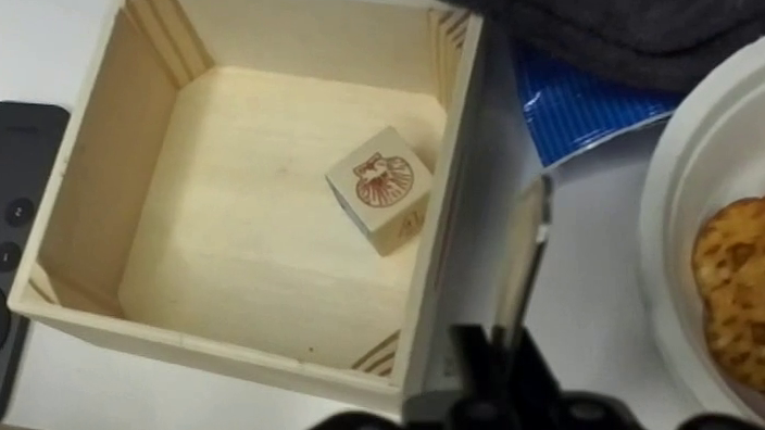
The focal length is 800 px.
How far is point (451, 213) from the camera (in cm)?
27.6
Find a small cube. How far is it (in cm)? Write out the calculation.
Location: (378, 178)
Opposite edges: (350, 217), (423, 165)
Size in the image = √((423 − 350)² + (217 − 165)²) = 90 px
Real size ≈ 3.1 cm
Depth = focal length × real size ÷ size in the image = 800 × 3.1 ÷ 90 = 27.6 cm
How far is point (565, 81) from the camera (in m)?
0.284
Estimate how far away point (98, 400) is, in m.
0.309
